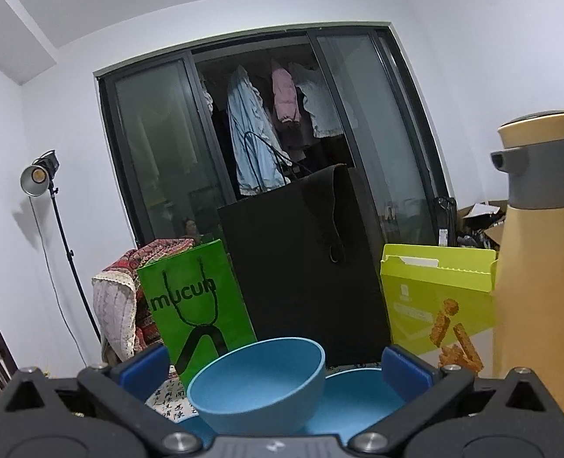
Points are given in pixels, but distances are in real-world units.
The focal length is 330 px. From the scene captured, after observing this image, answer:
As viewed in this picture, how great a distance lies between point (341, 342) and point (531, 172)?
43.9 cm

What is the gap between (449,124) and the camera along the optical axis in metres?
2.425

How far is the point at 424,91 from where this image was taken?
238.4 cm

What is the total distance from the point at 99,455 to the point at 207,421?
10.65 inches

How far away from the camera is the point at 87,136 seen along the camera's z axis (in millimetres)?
1819

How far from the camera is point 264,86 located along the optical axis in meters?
2.724

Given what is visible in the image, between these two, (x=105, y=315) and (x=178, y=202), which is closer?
(x=105, y=315)

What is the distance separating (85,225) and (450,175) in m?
2.722

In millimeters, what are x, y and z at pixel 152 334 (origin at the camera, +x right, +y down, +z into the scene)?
(-486, 386, 1103)

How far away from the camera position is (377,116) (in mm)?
2421

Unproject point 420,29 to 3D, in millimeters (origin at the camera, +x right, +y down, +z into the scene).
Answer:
(1255, -1877, 2397)

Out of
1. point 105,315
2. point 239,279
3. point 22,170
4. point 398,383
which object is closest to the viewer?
point 398,383

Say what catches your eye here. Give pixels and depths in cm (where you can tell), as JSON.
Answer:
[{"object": "tilted bowl", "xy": [261, 385], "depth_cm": 37.1}, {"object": "tan thermos jug", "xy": [560, 278]}]

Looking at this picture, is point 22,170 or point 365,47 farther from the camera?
point 365,47

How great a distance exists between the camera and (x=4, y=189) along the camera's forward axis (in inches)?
53.07

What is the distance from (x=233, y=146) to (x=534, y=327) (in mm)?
2751

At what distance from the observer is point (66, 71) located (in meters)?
1.772

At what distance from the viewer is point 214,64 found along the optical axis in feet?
7.827
